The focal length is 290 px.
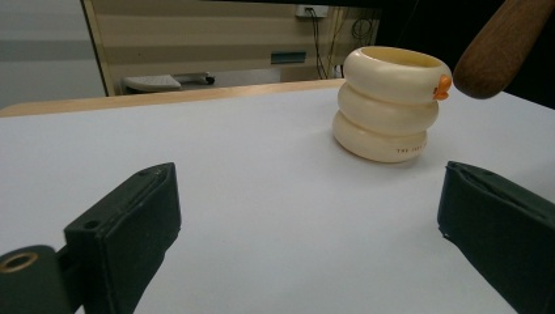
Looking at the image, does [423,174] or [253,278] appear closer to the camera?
[253,278]

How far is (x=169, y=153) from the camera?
281mm

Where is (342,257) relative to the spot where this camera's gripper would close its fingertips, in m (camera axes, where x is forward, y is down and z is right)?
(0.080, 0.061, 0.034)

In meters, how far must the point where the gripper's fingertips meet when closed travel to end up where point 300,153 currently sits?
0.19

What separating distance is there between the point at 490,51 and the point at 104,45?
1372 millimetres

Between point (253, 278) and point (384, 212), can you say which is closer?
point (253, 278)

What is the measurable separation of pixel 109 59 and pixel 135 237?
140.1 cm

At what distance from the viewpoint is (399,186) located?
0.27m

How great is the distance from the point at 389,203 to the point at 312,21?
1.46 meters

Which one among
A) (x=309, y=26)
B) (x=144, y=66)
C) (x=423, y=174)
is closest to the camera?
(x=423, y=174)

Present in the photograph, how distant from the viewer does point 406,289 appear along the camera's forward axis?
0.18 m

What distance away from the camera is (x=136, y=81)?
5.603ft

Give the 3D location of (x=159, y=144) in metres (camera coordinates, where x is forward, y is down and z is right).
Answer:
(0.293, -0.013, -0.123)

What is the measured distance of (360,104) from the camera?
275 mm

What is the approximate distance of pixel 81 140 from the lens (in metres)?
0.29

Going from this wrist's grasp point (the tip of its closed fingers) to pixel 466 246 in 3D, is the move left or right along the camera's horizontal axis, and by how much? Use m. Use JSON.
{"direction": "right", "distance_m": 0.044}

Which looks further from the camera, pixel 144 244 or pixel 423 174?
pixel 423 174

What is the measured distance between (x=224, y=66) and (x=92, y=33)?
56.8 cm

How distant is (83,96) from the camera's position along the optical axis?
1.20m

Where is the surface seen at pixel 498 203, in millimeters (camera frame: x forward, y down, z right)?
(70, 11, 54)

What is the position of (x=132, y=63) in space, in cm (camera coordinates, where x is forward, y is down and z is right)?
(125.5, -41.6, -64.5)

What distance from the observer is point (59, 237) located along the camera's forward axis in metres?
0.19

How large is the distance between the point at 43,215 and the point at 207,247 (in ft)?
0.40

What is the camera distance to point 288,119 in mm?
366

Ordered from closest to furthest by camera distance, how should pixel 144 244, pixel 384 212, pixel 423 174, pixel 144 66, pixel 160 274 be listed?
pixel 144 244 < pixel 160 274 < pixel 384 212 < pixel 423 174 < pixel 144 66

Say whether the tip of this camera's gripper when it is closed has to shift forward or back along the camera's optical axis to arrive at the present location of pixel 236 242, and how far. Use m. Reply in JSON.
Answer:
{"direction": "forward", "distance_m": 0.083}

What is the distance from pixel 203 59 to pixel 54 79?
609mm
